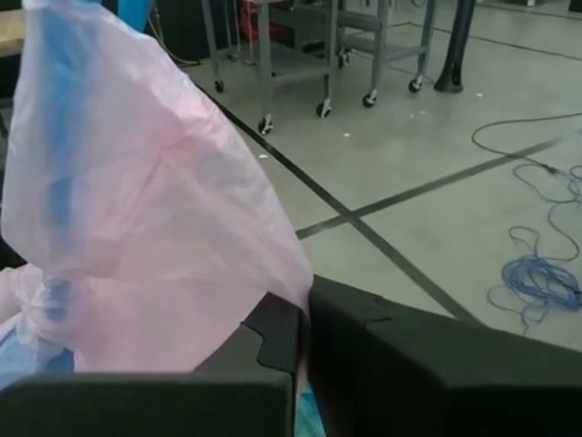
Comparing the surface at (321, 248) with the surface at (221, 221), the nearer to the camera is the surface at (221, 221).
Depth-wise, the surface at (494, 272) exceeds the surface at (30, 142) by 1.8 metres.
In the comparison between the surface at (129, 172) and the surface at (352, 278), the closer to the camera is the surface at (129, 172).
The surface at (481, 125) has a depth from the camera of 3.2 metres.
